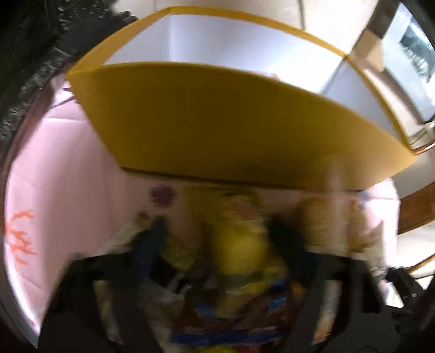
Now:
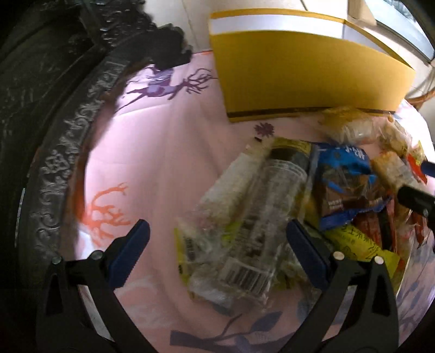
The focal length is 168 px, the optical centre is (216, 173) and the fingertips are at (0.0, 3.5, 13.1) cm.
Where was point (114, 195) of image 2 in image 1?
[26, 221]
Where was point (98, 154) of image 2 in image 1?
[18, 166]
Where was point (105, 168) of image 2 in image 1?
[21, 187]
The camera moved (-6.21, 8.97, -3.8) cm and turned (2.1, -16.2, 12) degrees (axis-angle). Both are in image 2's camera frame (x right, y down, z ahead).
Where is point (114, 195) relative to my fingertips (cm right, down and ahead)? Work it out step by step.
Match in image 1: (26, 221)
Lens distortion: too large to triangulate
Depth ~ 20.2 cm
Right of the camera ~ -14.3 cm
Down from the camera ~ 3.1 cm
Offset = (right, down, depth) - fingertips = (-14.3, 3.1, 20.2) - (0.0, 3.5, 13.1) = (-14.3, -0.4, 7.1) cm
Between the fingers? no
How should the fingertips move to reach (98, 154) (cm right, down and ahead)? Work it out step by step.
Match in image 1: (18, 166)
Lens distortion: too large to triangulate
Depth ~ 23.6 cm
Right of the camera ~ -20.6 cm
Down from the camera ~ -3.3 cm
Offset = (right, down, depth) - fingertips = (-20.6, -3.3, 23.6) - (0.0, 3.5, 13.1) = (-20.6, -6.8, 10.5) cm
Between the fingers? no
